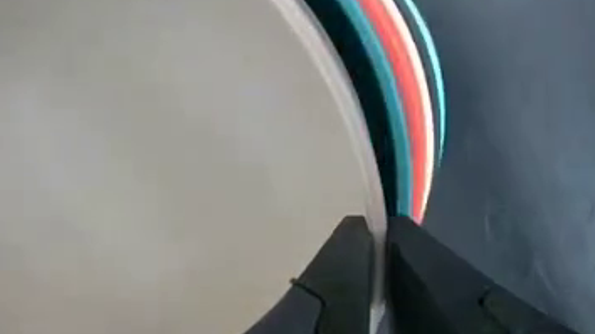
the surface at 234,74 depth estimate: 13.6 cm
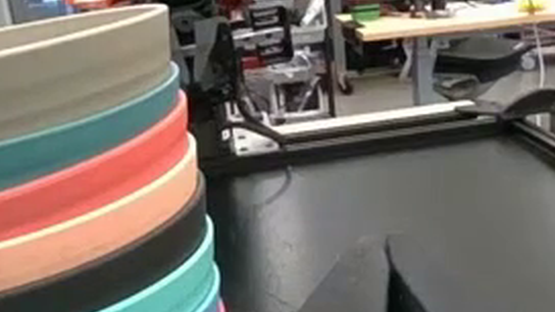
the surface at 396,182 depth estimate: 67.5 cm
